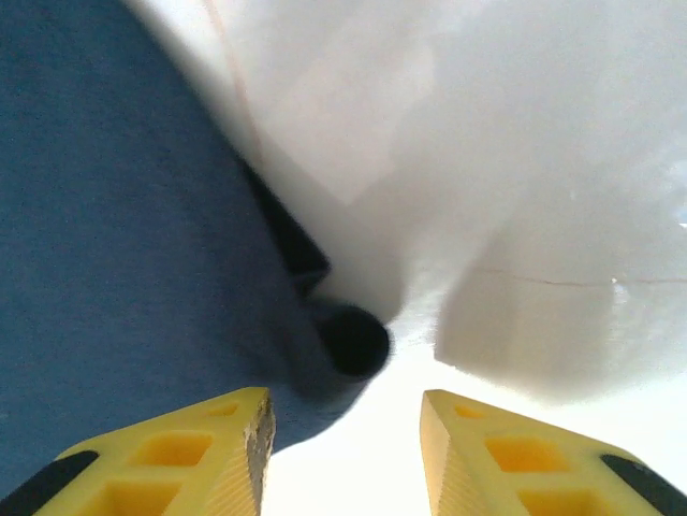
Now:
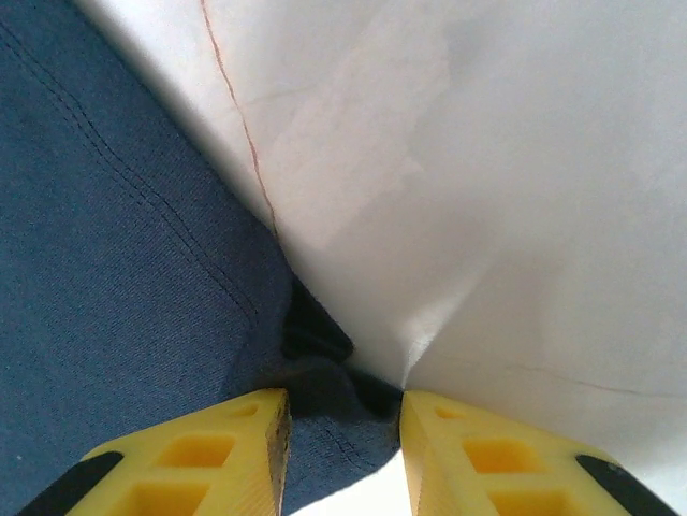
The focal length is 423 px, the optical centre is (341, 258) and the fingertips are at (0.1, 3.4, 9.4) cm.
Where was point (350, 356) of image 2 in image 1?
[329, 273]
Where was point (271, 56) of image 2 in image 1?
out of view
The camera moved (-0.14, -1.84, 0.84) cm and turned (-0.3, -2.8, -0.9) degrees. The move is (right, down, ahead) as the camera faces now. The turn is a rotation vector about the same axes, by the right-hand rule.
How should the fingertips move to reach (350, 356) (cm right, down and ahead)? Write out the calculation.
Same point in image 1: (329, 273)
Lens distortion: small
With the camera's turn undone = (329, 273) rotated by (0.3, 2.8, 0.9) degrees = (349, 271)
Disparity in y = 271 − 356 = -85 px
Pixels from centre = 271 − 258 = 13 px
Depth = (focal length × move down − pixels from centre × move ahead) ÷ disparity = (423 × (-1.84) − 13 × 0.84) ÷ (-85) = (-778.32 − 10.92) ÷ (-85) = -789.24 ÷ (-85) = 9.3 cm
Right of the camera = (x − centre x) × depth ÷ focal length = (350 − 341) × 9.3 ÷ 423 = 0.2 cm
Down from the camera = (y − centre y) × depth ÷ focal length = (356 − 258) × 9.3 ÷ 423 = 2.2 cm
From the fingertips = (right, down, depth) − fingertips = (0.2, 2.2, 9.3) − (0.1, 3.4, 9.4) = (0.1, -1.2, -0.1) cm
Between the fingers? maybe
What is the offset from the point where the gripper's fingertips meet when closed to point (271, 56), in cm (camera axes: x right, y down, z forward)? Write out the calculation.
Same point in image 1: out of view, so can't triangulate
Estimated depth ≈ 7.5 cm
Right of the camera = (x − centre x) × depth ÷ focal length = (271 − 341) × 7.5 ÷ 423 = -1.2 cm
Down from the camera = (y − centre y) × depth ÷ focal length = (56 − 258) × 7.5 ÷ 423 = -3.6 cm
From the fingertips = (right, down, depth) − fingertips = (-1.2, -3.6, 7.5) − (0.1, 3.4, 9.4) = (-1.3, -7.0, -1.9) cm
Between the fingers? no
